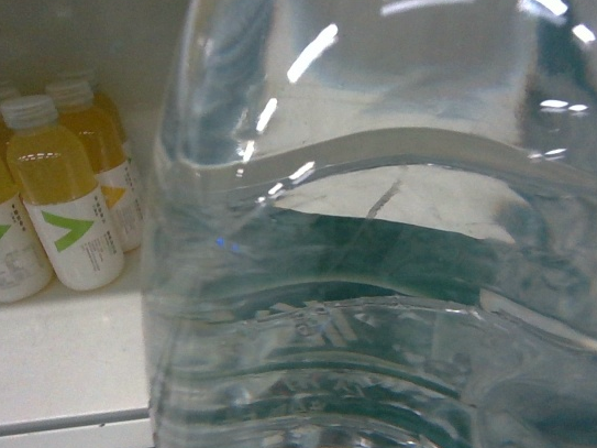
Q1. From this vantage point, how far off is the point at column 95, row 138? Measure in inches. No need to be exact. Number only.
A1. 16

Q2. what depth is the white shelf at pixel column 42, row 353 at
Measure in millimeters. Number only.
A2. 370

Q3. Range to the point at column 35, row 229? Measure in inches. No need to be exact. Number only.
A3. 16

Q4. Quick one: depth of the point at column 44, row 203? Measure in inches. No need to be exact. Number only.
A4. 15

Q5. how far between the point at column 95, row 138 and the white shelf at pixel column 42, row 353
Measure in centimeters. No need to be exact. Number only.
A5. 20

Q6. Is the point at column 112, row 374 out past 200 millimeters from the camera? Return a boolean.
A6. true

